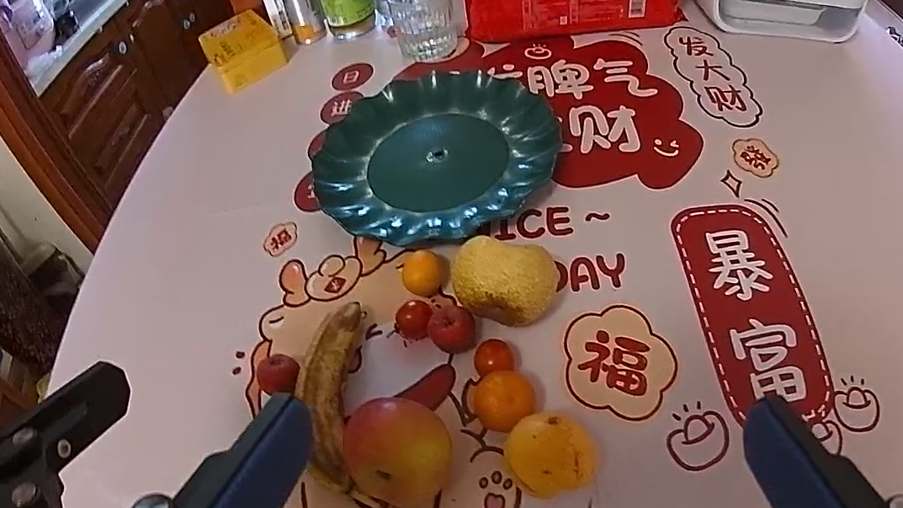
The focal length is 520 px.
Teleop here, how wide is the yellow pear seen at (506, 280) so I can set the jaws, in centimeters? The yellow pear seen at (506, 280) measures 7.5 centimeters across.
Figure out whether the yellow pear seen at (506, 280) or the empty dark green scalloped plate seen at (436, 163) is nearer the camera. When the empty dark green scalloped plate seen at (436, 163) and the yellow pear seen at (506, 280) are compared by distance to the camera, the closer is the yellow pear.
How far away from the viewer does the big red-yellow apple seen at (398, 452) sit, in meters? The distance between the lens and the big red-yellow apple seen at (398, 452) is 0.270 meters.
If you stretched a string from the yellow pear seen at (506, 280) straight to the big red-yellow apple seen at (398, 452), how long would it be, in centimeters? Straight-line distance, the yellow pear seen at (506, 280) to the big red-yellow apple seen at (398, 452): 12.9 centimeters.
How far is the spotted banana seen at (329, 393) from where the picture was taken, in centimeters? The range from the camera to the spotted banana seen at (329, 393) is 31.9 centimeters.
